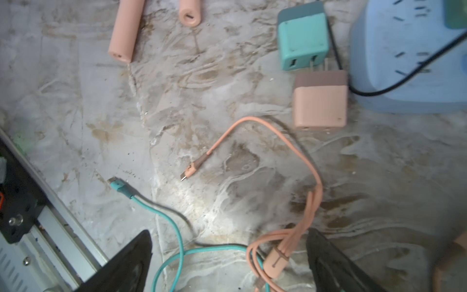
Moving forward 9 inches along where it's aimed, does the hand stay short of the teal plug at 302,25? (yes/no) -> no
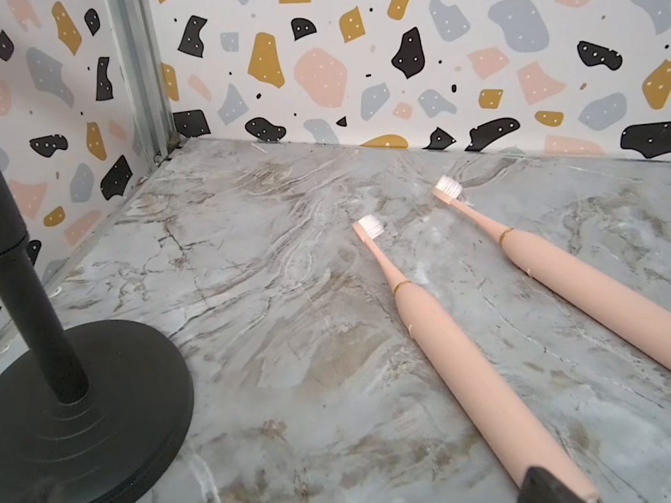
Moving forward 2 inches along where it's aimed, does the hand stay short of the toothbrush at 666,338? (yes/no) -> yes
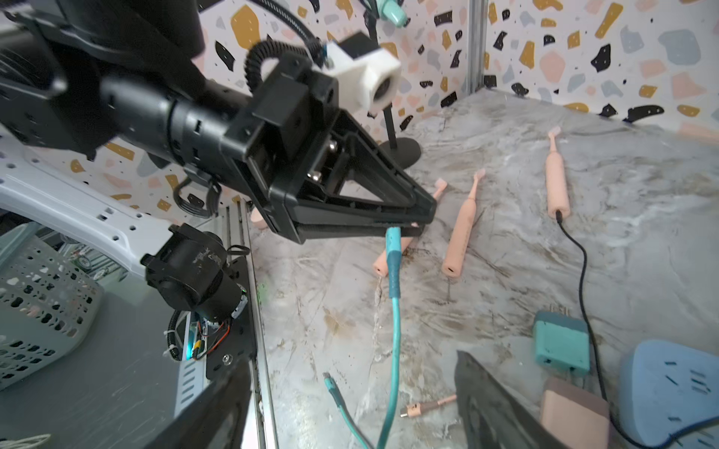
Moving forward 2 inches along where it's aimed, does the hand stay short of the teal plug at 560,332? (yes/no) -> yes
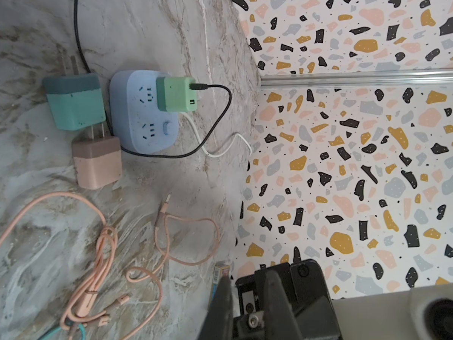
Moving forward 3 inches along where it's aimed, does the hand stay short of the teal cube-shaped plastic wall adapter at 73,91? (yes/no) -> yes
